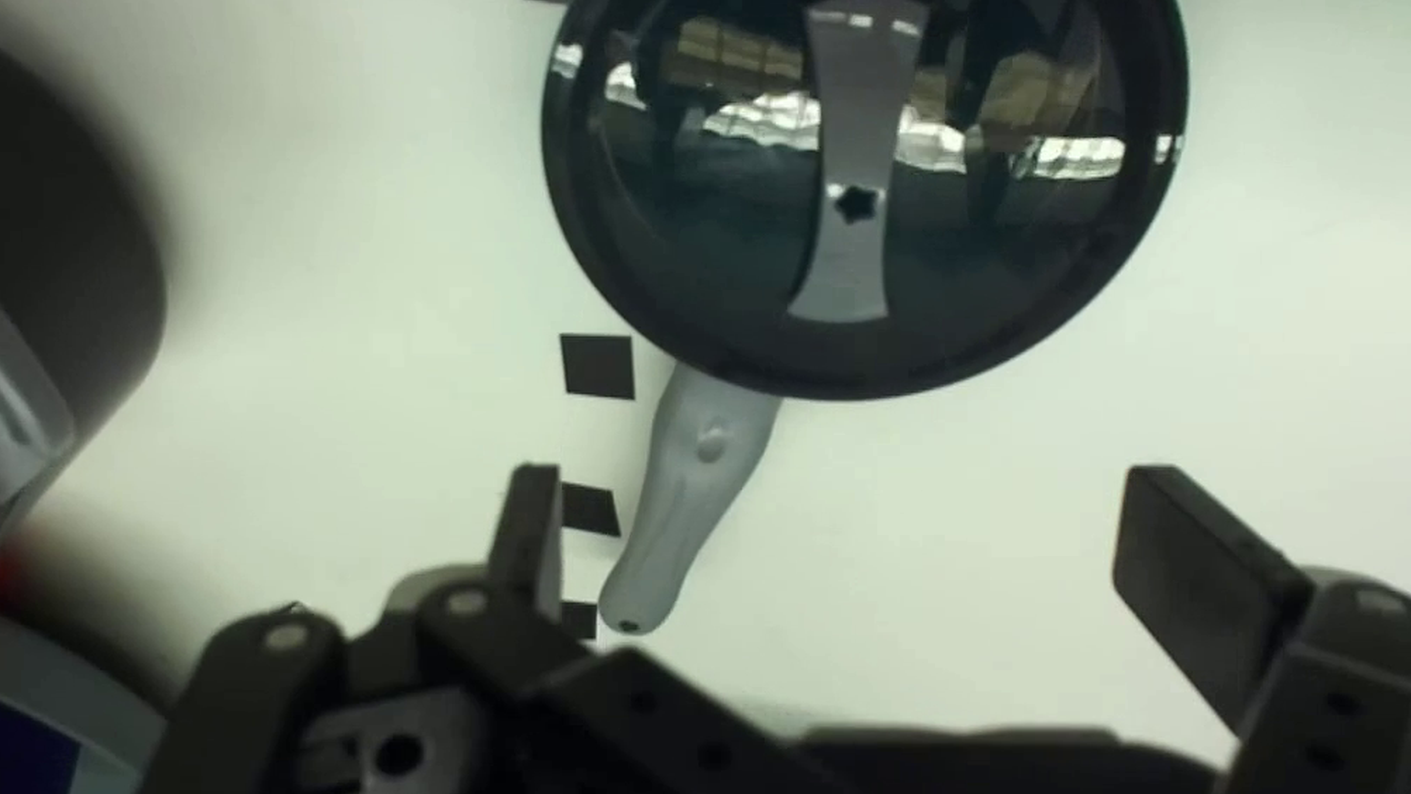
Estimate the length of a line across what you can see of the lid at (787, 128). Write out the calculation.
Actual size ≈ 11.1 cm
Opposite edges: (544, 128), (1182, 128)
Apparent size = 1182 - 544 = 638 px
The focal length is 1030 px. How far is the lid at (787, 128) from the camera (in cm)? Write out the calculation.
Distance = focal length * actual size / apparent size = 1030 * 11.1 / 638 = 17.9 cm
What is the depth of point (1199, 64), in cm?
19.9
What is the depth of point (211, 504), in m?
0.31
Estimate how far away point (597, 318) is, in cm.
25.5
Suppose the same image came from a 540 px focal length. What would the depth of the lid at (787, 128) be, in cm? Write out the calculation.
Distance = focal length * actual size / apparent size = 540 * 11.1 / 638 = 9.4 cm
